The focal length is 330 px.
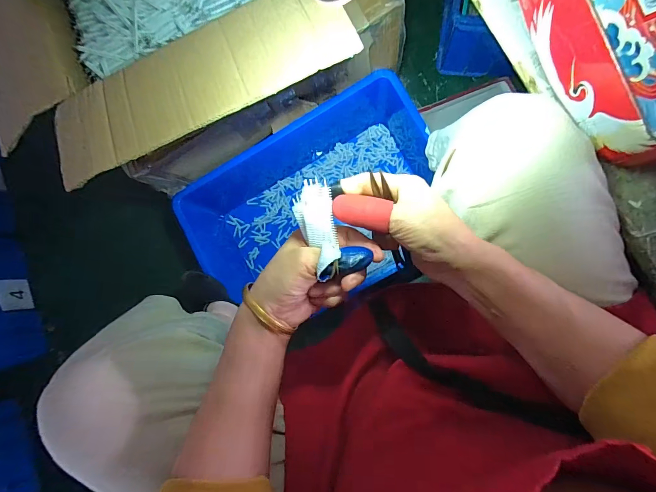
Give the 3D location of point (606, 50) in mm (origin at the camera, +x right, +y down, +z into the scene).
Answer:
(189, -132, 225)

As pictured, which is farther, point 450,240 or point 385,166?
point 385,166

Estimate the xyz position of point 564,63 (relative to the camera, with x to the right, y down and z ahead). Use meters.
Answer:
(0.187, -0.144, 0.263)

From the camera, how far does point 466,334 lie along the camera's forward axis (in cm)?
35.6

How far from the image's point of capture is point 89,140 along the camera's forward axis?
398 millimetres

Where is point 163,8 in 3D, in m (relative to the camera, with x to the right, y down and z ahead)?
(-0.248, -0.357, 0.501)

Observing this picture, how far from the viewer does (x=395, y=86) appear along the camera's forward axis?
740 mm

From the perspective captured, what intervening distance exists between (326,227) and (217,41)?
0.963 ft

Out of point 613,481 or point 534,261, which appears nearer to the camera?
point 613,481

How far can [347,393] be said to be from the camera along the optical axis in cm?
37.5

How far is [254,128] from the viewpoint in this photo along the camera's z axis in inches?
29.27

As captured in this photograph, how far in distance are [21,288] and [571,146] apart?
4.695ft

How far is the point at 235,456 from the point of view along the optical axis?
265 mm

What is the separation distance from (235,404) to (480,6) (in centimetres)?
41.4

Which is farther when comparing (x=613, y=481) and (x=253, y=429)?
(x=253, y=429)

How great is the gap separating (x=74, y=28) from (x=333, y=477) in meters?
0.733

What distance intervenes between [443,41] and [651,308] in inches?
35.01

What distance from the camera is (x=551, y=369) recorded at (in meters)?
0.258

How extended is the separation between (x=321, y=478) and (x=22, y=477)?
42.92 inches

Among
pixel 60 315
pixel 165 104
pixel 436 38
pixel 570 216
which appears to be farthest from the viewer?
pixel 60 315

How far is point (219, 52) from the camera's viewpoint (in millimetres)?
398

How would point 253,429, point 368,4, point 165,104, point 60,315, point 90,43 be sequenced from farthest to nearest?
point 60,315, point 368,4, point 90,43, point 165,104, point 253,429

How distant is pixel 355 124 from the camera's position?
97.5 cm
